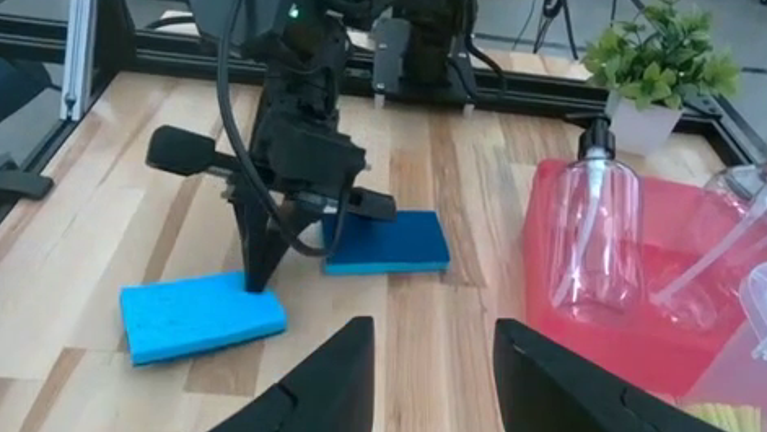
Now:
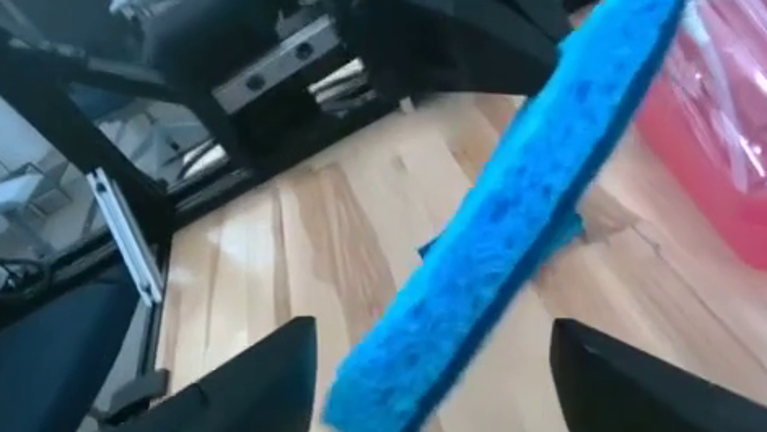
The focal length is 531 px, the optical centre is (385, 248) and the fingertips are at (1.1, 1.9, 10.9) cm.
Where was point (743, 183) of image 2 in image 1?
[559, 299]
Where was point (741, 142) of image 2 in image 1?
[574, 274]
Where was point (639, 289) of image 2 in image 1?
[455, 335]
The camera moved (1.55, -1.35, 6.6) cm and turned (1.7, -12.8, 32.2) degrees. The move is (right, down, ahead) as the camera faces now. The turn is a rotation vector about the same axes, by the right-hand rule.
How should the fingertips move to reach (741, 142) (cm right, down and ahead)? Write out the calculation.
In image 1: (574, 274)
Lens distortion: small, but there's too little parallax to triangulate reliably
Depth ≈ 28.7 cm
Right of the camera ≈ 19.5 cm
Down from the camera ≈ -5.8 cm
From the fingertips = (right, down, depth) - fingertips = (19.5, -5.8, 28.7) - (1.1, 1.9, 10.9) = (18.4, -7.7, 17.8) cm
Between the fingers? no
